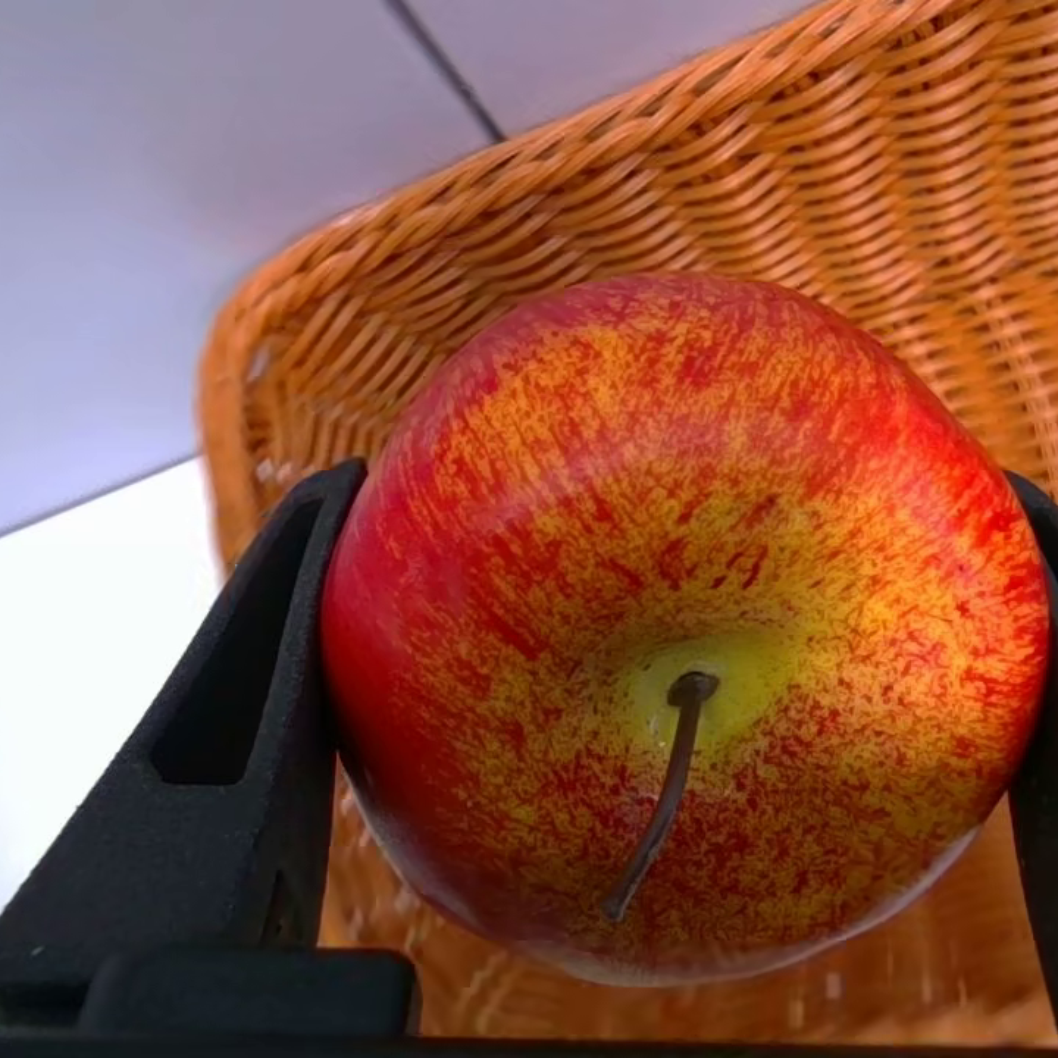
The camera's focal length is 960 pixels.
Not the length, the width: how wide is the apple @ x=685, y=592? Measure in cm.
6.6cm.
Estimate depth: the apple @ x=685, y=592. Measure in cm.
7.9cm.
